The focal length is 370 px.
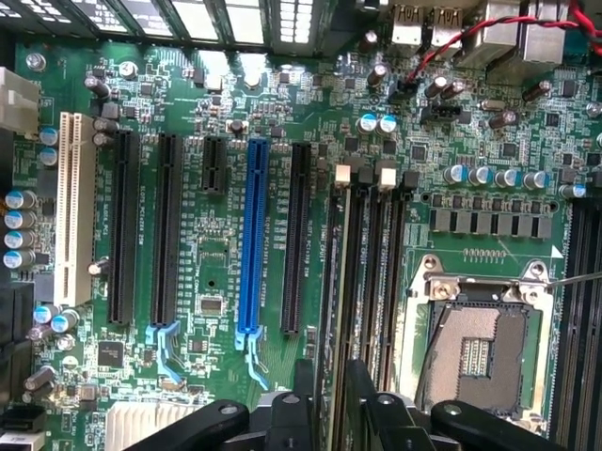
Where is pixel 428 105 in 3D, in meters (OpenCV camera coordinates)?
(0.061, -0.059, 0.175)

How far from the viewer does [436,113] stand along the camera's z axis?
172 mm

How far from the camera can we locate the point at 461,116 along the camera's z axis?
182mm

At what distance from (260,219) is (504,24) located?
0.133m

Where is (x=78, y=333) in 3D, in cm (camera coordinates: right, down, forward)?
(-10.9, 5.1, 18.0)

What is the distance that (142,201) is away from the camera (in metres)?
0.177

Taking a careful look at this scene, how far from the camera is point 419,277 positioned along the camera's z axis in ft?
0.608

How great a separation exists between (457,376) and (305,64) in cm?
17.4

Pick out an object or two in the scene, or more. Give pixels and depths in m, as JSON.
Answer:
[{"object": "white end clip", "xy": [344, 172], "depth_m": 0.162}, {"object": "ram", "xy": [337, 282], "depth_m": 0.183}]

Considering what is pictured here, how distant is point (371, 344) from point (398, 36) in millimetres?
145

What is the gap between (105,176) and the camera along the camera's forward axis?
17.6 cm

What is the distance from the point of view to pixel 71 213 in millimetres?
162

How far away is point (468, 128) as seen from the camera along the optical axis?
183 mm

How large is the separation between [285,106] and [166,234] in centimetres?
8.3

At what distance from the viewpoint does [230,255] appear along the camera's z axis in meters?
0.181
